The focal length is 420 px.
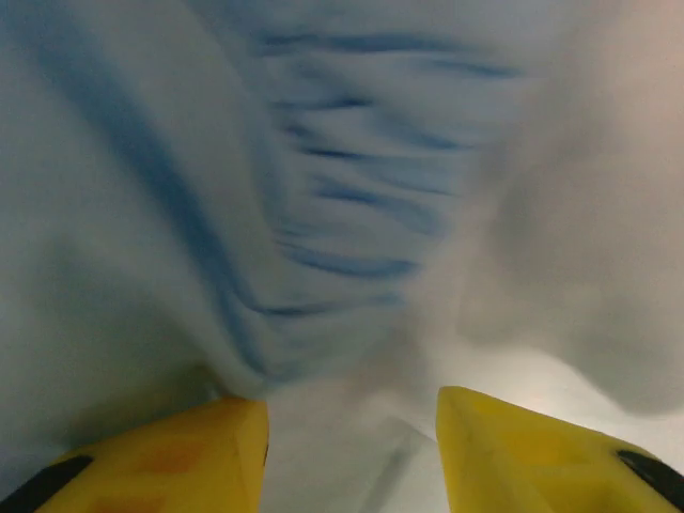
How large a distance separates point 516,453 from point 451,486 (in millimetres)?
18

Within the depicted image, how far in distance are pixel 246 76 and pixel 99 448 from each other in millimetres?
67

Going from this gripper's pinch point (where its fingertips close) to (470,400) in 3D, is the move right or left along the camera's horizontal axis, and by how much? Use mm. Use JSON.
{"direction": "right", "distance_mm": 23}

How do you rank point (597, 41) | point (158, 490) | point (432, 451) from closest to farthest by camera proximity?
point (158, 490) → point (597, 41) → point (432, 451)

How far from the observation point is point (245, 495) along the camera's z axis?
0.245 feet

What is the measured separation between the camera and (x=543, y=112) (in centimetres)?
8.8

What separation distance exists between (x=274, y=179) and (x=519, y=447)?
65 mm

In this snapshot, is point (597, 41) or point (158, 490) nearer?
point (158, 490)

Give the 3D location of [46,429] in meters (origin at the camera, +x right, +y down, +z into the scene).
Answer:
(-0.053, 0.030, 0.073)

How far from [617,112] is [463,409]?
0.068 meters

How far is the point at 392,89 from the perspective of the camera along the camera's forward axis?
7.7 cm

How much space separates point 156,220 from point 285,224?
0.075ft

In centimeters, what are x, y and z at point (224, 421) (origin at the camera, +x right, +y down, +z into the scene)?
(-2.2, 3.0, 7.5)

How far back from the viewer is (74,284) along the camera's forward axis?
2.77 inches

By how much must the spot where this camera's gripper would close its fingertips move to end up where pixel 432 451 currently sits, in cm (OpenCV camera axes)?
(2.1, 1.6, 1.4)

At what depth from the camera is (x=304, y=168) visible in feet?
0.255

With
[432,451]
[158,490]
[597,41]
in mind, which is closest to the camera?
[158,490]

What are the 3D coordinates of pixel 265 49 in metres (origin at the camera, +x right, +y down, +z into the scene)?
(-0.014, -0.036, 0.072)

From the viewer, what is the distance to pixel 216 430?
72 millimetres

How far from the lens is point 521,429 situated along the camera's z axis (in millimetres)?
71

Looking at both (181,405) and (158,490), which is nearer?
(158,490)

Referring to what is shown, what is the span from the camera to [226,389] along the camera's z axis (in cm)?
8.8

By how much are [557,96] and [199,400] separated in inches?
3.92

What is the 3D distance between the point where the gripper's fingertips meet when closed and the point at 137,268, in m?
0.054

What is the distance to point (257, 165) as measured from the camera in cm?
7.6
